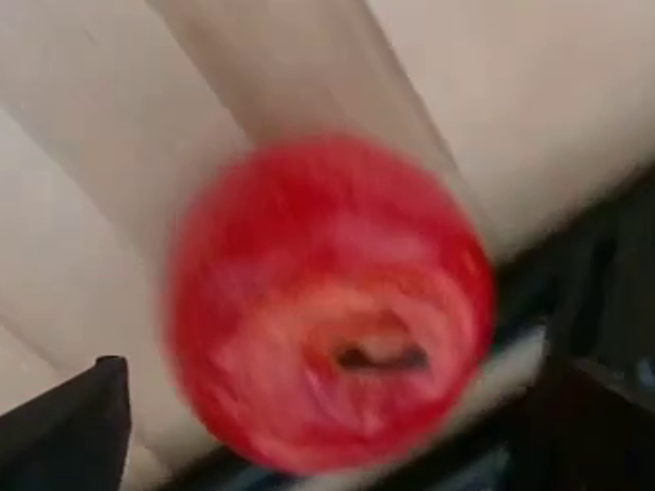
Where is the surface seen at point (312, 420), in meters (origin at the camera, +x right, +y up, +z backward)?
(-0.004, -0.039, -0.138)

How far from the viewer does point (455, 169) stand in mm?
188

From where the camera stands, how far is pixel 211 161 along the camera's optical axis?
6.74 inches

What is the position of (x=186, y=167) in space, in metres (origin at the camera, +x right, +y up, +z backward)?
(-0.039, 0.021, -0.170)

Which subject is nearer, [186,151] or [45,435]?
[45,435]

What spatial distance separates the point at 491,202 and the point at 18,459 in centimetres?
15.7

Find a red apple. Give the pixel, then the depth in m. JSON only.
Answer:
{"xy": [329, 302], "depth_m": 0.132}

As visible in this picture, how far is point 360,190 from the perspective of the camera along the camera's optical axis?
137 millimetres

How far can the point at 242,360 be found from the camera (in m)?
0.134

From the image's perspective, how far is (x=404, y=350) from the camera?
13.8 centimetres

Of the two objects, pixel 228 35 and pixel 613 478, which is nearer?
pixel 613 478

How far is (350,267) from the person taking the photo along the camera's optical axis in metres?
0.131

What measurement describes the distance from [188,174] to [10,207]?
48 mm

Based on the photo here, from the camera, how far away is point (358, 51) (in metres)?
0.168

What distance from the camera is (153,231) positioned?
17.5 centimetres

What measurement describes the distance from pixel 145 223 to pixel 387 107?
7.5 centimetres

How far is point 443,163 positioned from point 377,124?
0.079 ft

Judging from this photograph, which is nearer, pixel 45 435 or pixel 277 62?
pixel 45 435
